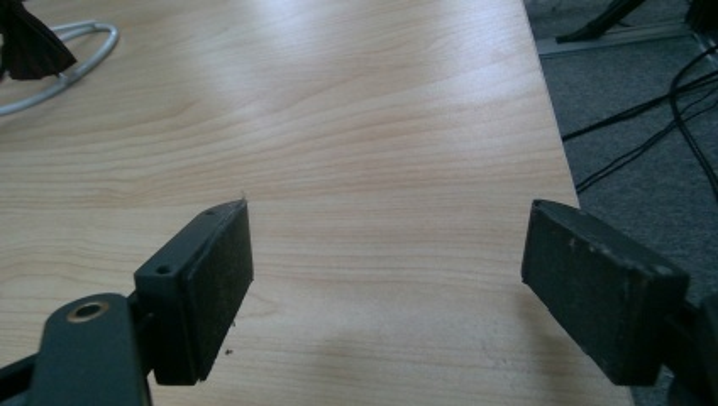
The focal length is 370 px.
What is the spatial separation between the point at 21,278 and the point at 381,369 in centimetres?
18.4

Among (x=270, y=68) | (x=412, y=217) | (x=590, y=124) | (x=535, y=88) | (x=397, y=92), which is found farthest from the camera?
(x=590, y=124)

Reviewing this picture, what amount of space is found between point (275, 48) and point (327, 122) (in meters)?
0.10

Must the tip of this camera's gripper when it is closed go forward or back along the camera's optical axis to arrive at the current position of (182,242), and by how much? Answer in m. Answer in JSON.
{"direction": "back", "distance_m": 0.037}

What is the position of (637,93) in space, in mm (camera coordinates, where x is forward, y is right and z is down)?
(1000, 765, -298)

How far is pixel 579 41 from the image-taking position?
1.19m

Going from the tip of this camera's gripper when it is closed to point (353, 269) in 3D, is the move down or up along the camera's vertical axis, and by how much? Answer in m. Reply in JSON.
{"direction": "down", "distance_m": 0.018}

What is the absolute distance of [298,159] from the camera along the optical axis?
0.18 m

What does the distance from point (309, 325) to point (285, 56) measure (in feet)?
0.60

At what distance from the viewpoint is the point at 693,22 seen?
1.07 metres

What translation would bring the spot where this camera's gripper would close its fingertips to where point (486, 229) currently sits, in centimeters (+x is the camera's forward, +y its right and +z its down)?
(2.0, 3.7, 0.3)

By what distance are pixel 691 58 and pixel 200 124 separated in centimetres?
134.6

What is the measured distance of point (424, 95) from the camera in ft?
0.60

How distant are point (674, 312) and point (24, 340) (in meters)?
0.22

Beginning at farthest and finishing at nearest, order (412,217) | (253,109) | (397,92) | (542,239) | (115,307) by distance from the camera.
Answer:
(253,109), (397,92), (412,217), (542,239), (115,307)

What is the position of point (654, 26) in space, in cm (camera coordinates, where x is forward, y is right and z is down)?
(112.3, 90.9, -54.2)

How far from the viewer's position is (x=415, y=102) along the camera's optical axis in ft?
0.59

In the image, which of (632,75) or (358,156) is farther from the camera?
(632,75)

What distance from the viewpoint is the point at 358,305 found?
0.13 metres

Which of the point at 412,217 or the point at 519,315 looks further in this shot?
the point at 412,217

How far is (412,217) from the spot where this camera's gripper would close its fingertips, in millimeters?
33

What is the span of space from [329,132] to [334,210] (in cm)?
4.9

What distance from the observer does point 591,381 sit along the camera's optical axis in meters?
0.10

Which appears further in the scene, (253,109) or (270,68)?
(270,68)

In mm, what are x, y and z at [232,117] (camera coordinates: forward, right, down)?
(214, -73, -50)

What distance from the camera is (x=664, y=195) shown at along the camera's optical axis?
812 millimetres

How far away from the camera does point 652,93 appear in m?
0.99
